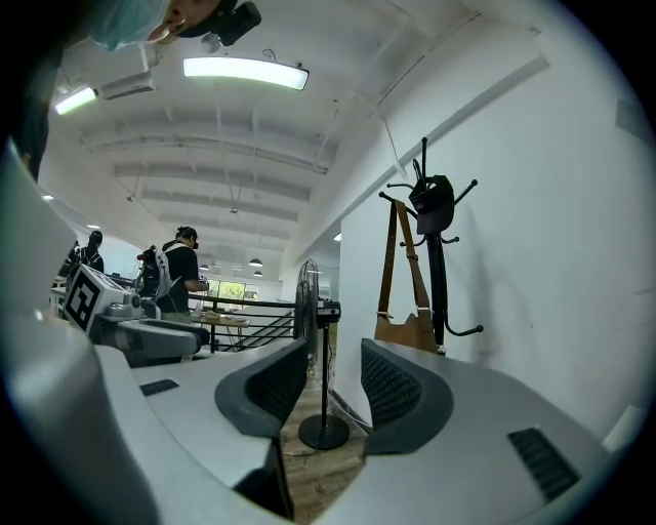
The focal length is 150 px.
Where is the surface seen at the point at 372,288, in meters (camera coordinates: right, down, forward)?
(0.351, 0.214, 1.232)

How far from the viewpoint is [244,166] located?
2.59 metres

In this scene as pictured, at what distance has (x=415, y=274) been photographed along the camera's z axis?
37.9cm

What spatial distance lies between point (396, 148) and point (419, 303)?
1.30 m

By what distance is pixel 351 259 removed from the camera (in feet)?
5.35

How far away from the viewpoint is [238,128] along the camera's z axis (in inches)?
71.74

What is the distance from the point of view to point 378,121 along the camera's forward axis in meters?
1.31

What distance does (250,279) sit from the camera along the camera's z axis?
446.5cm

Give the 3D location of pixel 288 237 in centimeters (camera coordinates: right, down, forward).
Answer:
(-130.3, -79.8, 479.4)

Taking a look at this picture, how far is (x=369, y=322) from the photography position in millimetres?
1189

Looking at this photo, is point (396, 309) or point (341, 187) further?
point (341, 187)

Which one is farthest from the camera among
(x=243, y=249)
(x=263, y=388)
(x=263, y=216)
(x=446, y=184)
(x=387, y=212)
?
(x=243, y=249)

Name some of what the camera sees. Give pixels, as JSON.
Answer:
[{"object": "brown bag", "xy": [408, 330]}]

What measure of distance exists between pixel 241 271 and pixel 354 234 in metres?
4.19

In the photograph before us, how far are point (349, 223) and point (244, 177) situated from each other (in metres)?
2.74

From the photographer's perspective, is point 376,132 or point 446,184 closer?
point 446,184

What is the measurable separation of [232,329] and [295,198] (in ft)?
9.73

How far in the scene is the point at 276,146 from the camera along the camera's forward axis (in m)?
2.11
